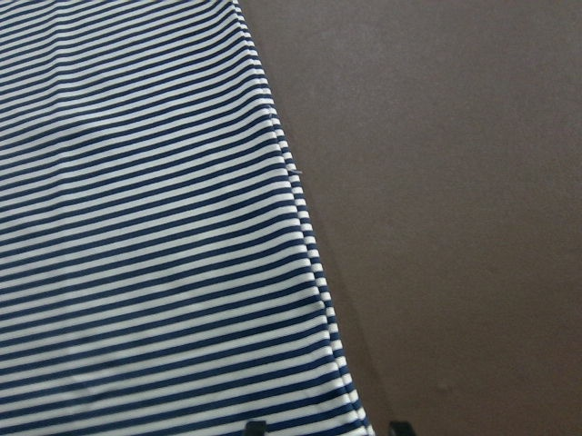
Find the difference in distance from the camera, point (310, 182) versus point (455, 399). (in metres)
0.038
